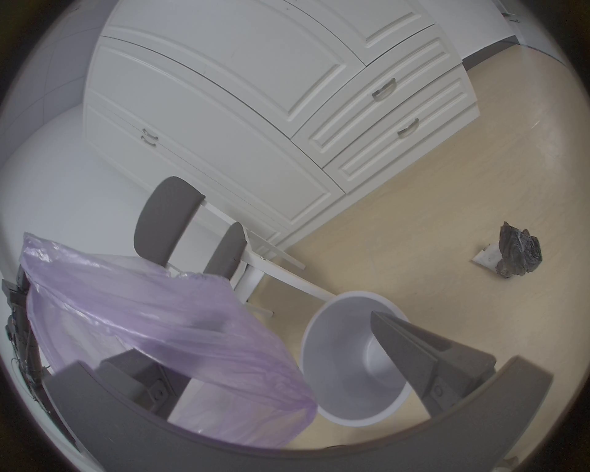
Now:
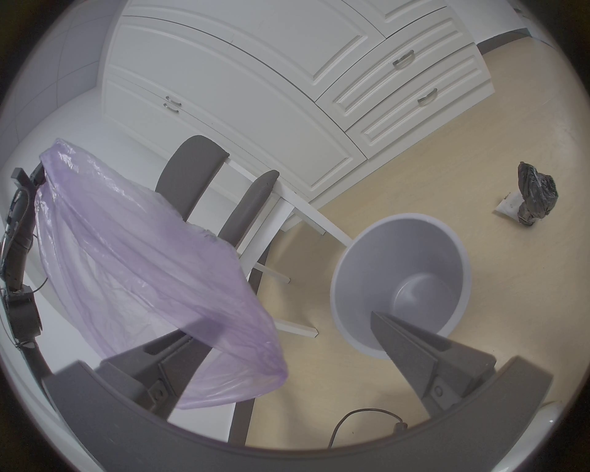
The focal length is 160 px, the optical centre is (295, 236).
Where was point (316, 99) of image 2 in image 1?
[292, 135]
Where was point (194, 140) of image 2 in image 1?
[169, 183]
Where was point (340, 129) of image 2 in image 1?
[316, 166]
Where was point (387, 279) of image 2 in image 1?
[358, 332]
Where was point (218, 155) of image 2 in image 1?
[193, 199]
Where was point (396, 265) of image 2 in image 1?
[365, 321]
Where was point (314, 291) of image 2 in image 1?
[295, 328]
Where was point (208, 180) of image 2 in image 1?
[186, 223]
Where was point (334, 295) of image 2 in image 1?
[302, 359]
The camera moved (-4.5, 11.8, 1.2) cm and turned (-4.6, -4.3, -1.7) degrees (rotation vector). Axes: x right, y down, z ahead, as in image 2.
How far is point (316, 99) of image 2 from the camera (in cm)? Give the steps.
Match in image 1: (292, 135)
Lens distortion: too large to triangulate
Depth ≈ 52.3 cm
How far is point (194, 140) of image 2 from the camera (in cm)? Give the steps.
Match in image 1: (169, 183)
Lens distortion: too large to triangulate
Depth ≈ 52.0 cm
